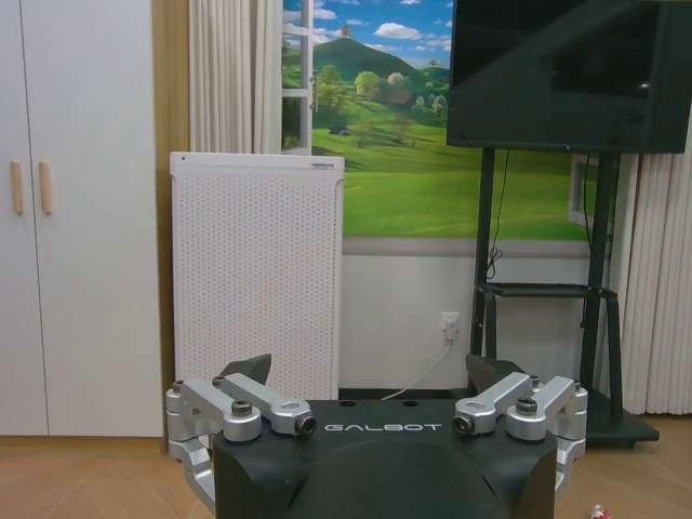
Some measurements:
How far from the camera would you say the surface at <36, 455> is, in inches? 59.4
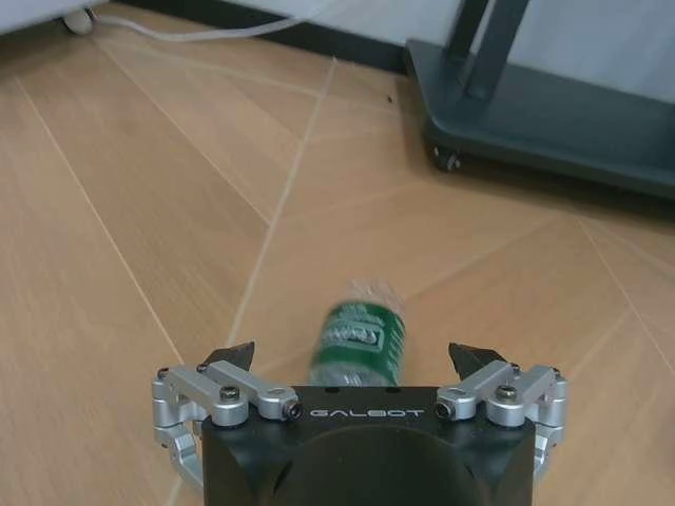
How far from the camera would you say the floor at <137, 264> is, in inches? 13.7
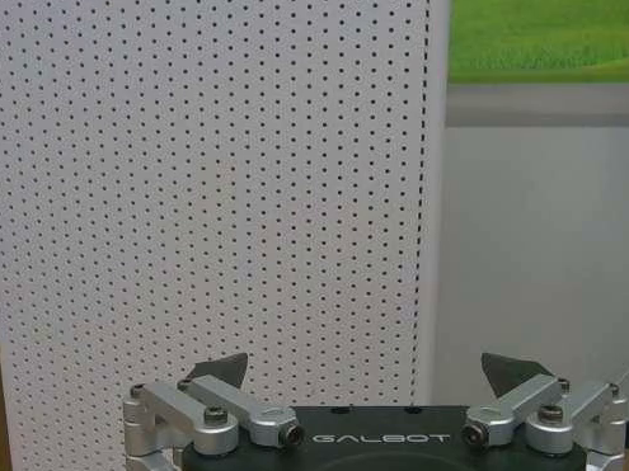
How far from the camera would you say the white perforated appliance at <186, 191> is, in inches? 22.6
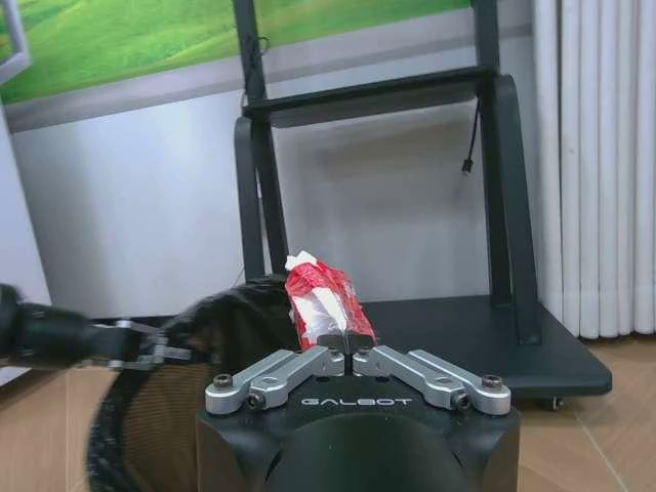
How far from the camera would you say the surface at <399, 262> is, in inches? 42.8
